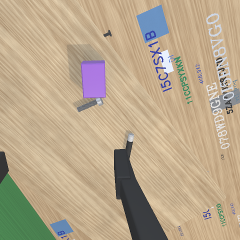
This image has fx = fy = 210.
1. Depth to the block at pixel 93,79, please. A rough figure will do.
27 centimeters
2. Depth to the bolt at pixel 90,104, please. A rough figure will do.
31 centimeters
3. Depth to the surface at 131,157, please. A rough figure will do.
36 centimeters
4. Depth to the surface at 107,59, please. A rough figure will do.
30 centimeters
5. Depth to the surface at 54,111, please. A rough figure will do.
32 centimeters
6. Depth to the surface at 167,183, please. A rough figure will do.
39 centimeters
